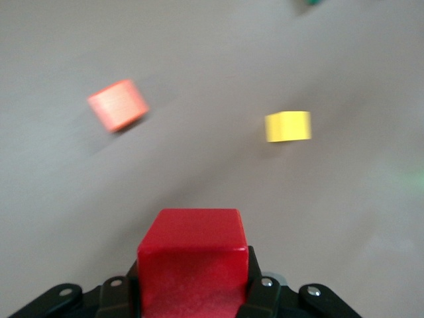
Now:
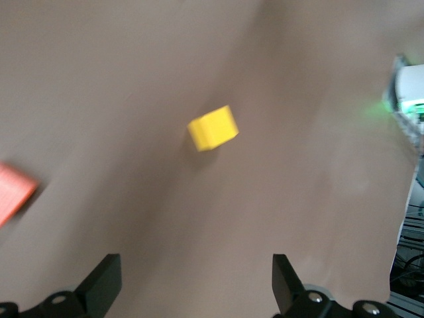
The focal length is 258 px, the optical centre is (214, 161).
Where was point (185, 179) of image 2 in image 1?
[248, 160]
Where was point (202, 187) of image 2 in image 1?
[259, 174]
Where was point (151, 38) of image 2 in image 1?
[261, 38]
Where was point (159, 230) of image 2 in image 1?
[212, 194]
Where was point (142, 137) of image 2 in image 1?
[228, 111]
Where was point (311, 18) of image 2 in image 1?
[397, 70]
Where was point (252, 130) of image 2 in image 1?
[316, 144]
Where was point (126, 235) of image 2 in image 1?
[186, 185]
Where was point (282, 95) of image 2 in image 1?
[351, 126]
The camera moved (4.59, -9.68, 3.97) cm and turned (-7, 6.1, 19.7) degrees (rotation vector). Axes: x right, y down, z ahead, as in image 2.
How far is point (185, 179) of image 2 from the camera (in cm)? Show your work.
In image 1: (248, 160)
Lens distortion: small
With the camera's turn undone = (248, 160) rotated by (7, -6.1, -19.7) degrees = (213, 122)
Shift in y = 122 - 179 = -57 px
Pixels from centre = 122 - 161 = -39 px
Depth = (focal length * move down - pixels from centre * move ahead) / shift = (258 * (-9.68) - (-39) * 3.97) / (-57) = (-2497.44 - (-154.83)) / (-57) = -2342.61 / (-57) = 41.1 cm
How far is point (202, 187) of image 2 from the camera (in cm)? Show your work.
In image 1: (259, 174)
Lens distortion: small
With the camera's turn undone = (259, 174) rotated by (7, -6.1, -19.7) degrees = (228, 132)
Shift in y = 132 - 187 = -55 px
Pixels from centre = 132 - 161 = -29 px
Depth = (focal length * move down - pixels from centre * move ahead) / shift = (258 * (-9.68) - (-29) * 3.97) / (-55) = (-2497.44 - (-115.13)) / (-55) = -2382.31 / (-55) = 43.3 cm
